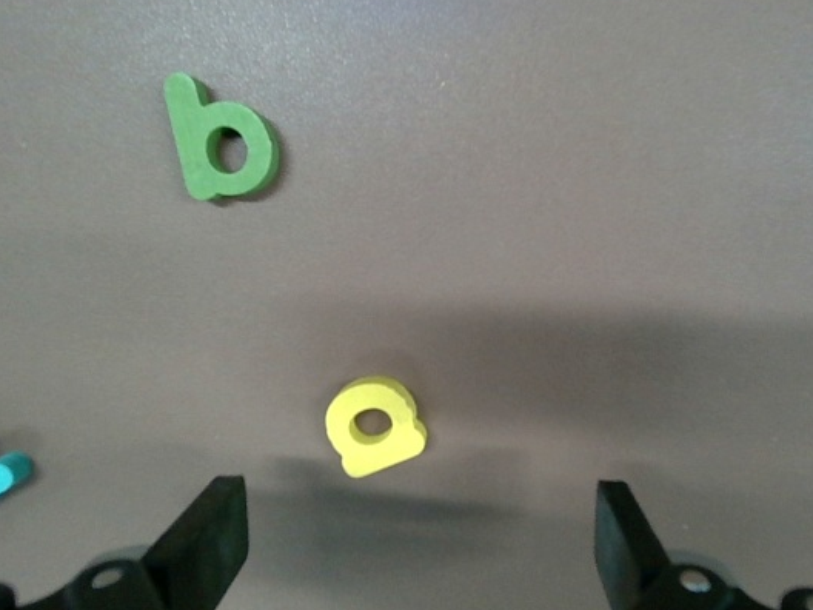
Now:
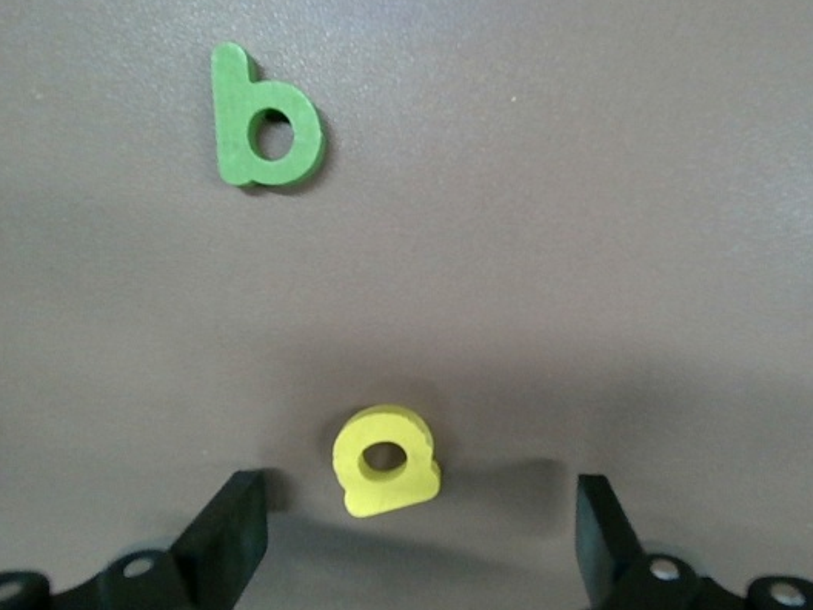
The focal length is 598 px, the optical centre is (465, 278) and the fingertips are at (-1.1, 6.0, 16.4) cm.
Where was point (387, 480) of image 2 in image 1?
[378, 442]
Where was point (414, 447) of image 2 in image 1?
[397, 411]
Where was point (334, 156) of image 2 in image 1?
[289, 160]
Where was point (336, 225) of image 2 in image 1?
[300, 222]
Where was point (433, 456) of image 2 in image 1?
[416, 417]
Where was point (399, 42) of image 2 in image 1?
[331, 47]
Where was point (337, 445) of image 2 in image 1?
[329, 416]
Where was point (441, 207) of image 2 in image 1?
[391, 192]
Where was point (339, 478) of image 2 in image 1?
[334, 445]
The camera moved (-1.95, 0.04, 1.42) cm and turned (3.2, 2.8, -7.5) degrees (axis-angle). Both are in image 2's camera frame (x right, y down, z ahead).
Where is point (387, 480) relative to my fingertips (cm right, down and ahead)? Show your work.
Same point in image 1: (378, 442)
Lens distortion: small
With the camera's turn undone = (378, 442) rotated by (-3.2, -2.8, 7.5) degrees = (323, 465)
Disparity in x = 323 − 387 = -64 px
Pixels from centre = 323 − 465 = -142 px
Depth = (focal length × move right − pixels from centre × move ahead) ÷ disparity = (598 × (-1.95) − (-142) × 1.42) ÷ (-64) = (-1166.1 − (-201.64)) ÷ (-64) = -964.46 ÷ (-64) = 15.1 cm
Right of the camera = (x − centre x) × depth ÷ focal length = (387 − 465) × 15.1 ÷ 598 = -2.0 cm
Down from the camera = (y − centre y) × depth ÷ focal length = (480 − 278) × 15.1 ÷ 598 = 5.1 cm
Offset = (right, down, depth) − fingertips = (-2.0, 5.1, 15.1) − (-1.1, 6.0, 16.4) = (-0.9, -0.9, -1.3) cm
Would closing now pinch that exact spot? yes
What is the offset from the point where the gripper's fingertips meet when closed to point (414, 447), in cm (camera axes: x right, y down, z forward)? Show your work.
Same point in image 1: (397, 411)
Lens distortion: small
With the camera's turn undone = (397, 411) rotated by (-3.2, -2.8, 7.5) degrees = (347, 435)
Disparity in x = 347 − 414 = -67 px
Pixels from centre = 347 − 465 = -118 px
Depth = (focal length × move right − pixels from centre × move ahead) ÷ disparity = (598 × (-1.95) − (-118) × 1.42) ÷ (-67) = (-1166.1 − (-167.56)) ÷ (-67) = -998.54 ÷ (-67) = 14.9 cm
Right of the camera = (x − centre x) × depth ÷ focal length = (414 − 465) × 14.9 ÷ 598 = -1.3 cm
Down from the camera = (y − centre y) × depth ÷ focal length = (447 − 278) × 14.9 ÷ 598 = 4.2 cm
Offset = (right, down, depth) − fingertips = (-1.3, 4.2, 14.9) − (-1.1, 6.0, 16.4) = (-0.2, -1.8, -1.5) cm
Would closing now pinch that exact spot? no
